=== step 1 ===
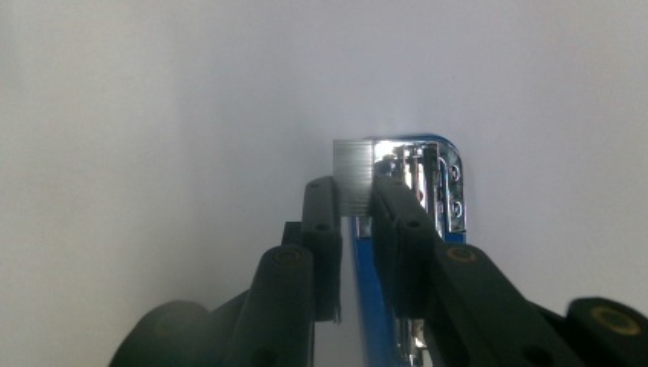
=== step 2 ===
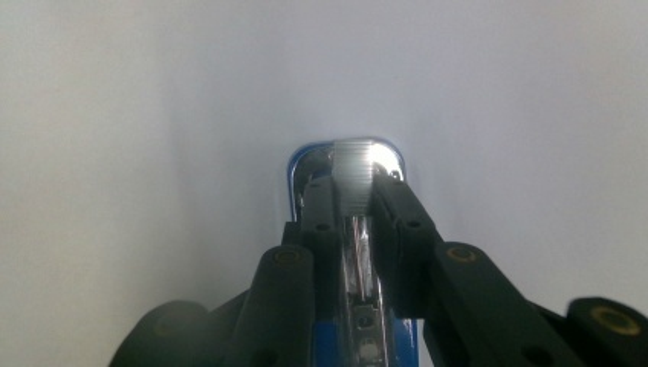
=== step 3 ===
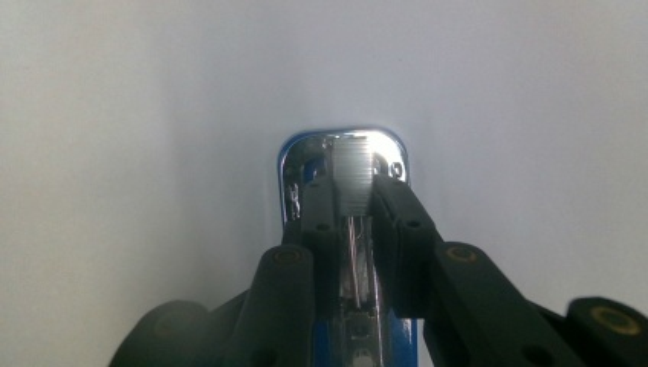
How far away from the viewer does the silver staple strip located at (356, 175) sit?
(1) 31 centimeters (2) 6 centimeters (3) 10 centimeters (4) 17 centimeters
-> 3
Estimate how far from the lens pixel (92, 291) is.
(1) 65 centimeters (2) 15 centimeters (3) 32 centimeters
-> 2
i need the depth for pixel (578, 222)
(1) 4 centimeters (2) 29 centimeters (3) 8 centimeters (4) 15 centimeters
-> 4
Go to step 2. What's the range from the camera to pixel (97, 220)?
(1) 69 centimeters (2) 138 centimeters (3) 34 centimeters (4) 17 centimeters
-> 4
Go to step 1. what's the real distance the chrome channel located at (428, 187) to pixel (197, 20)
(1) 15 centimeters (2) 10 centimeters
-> 1
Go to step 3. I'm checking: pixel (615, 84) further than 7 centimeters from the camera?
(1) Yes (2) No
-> 1
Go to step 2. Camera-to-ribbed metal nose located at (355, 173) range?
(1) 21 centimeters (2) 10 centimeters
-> 2
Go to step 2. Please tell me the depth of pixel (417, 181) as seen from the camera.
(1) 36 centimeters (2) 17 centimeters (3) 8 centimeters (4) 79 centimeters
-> 2
